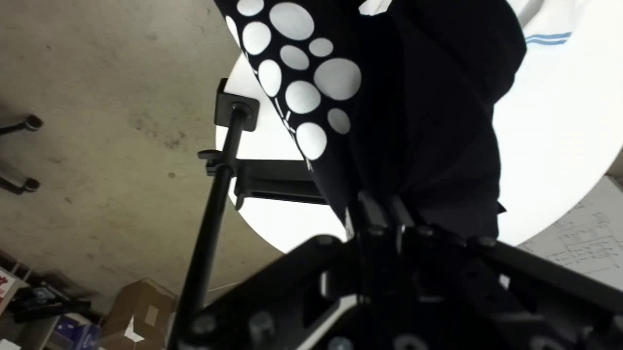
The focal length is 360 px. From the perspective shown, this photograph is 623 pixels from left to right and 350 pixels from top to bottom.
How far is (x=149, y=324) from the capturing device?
225.0cm

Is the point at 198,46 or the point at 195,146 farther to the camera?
the point at 195,146

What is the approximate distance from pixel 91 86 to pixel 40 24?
0.262 metres

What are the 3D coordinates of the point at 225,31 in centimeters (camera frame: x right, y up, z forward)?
(-32.7, 54.4, 134.9)

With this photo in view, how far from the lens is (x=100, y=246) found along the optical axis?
2146 millimetres

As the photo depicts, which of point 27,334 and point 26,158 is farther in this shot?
point 27,334

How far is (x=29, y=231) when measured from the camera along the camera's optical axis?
6.680 feet

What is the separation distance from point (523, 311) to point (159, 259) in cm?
245.0

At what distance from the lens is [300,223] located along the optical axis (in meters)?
1.000

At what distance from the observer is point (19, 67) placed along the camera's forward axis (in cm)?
140.5

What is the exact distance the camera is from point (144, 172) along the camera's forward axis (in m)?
1.784

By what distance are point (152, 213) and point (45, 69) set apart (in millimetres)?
859

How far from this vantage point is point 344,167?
0.594ft

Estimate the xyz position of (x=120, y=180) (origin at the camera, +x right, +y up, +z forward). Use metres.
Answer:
(-0.967, -0.023, 1.812)

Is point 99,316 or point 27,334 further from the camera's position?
point 99,316

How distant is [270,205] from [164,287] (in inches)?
74.99

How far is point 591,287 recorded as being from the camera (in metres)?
0.100
